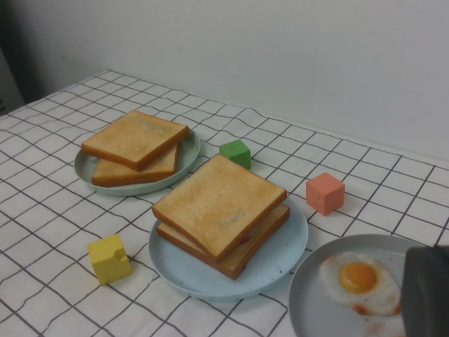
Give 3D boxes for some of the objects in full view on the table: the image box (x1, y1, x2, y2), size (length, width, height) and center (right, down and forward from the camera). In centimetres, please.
- yellow cube: [87, 234, 132, 285], [3.5, 3.4, 3.4], [-12.7, 10.3, 48.7] cm

